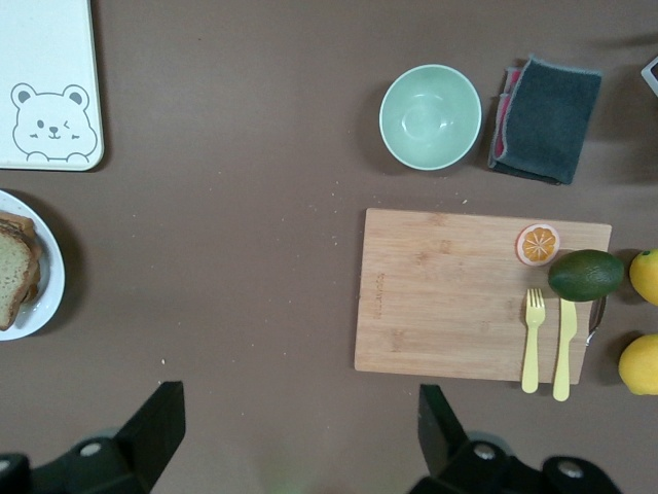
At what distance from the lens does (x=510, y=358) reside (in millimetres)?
572

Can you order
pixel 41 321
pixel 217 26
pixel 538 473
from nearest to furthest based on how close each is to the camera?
pixel 538 473, pixel 217 26, pixel 41 321

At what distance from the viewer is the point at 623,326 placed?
1.867ft

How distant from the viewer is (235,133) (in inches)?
20.96

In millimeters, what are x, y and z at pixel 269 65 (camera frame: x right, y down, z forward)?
(-80, -237, 513)

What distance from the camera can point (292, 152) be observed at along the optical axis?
53.5cm

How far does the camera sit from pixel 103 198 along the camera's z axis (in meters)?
0.56

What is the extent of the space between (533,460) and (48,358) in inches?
30.42

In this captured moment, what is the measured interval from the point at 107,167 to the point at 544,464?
60.2 cm

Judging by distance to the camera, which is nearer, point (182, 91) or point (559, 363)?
point (182, 91)

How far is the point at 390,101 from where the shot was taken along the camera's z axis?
1.589 feet

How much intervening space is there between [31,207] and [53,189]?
0.04 meters

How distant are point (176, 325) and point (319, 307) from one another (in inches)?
8.55

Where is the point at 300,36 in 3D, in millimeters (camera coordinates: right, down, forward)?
(-39, -270, 504)

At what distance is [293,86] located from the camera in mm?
518

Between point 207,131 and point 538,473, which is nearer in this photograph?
point 538,473

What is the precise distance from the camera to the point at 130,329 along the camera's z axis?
0.60 meters

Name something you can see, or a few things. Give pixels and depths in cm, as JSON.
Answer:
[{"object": "plate", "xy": [49, 283], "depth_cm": 55.8}, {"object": "bread", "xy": [15, 270], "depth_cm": 52.1}]
